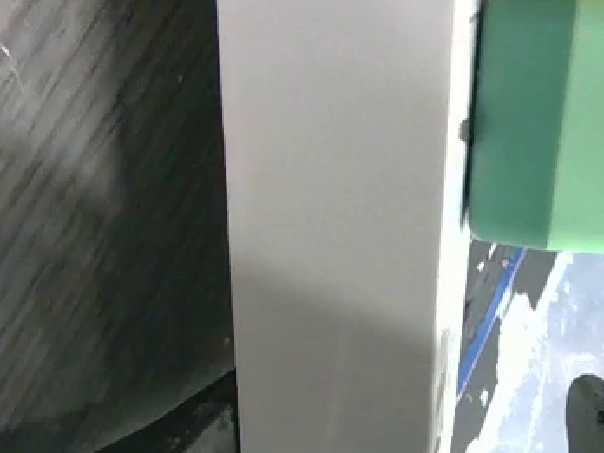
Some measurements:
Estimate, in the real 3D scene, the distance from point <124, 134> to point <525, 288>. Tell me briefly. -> Estimated: 212 millimeters.
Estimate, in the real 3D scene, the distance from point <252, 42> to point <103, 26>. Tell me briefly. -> Estimated: 26 millimeters.
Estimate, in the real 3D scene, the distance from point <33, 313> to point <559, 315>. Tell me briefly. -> Estimated: 287 millimeters.
